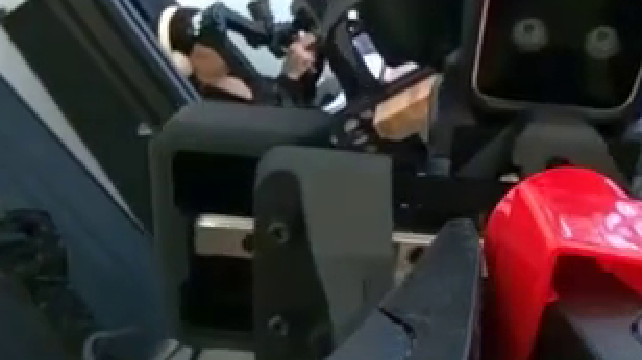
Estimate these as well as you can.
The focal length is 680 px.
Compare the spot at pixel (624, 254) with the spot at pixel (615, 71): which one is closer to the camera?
the spot at pixel (624, 254)

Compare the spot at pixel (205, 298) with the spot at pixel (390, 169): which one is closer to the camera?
the spot at pixel (390, 169)

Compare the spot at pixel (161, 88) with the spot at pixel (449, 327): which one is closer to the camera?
the spot at pixel (449, 327)

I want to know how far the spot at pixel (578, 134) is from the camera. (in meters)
roughly 0.166m

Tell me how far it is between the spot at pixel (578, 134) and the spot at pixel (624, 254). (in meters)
roughly 0.099m

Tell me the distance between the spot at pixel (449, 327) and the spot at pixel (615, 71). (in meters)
roughly 0.120m

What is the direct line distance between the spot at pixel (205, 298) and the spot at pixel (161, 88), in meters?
roughly 0.341m

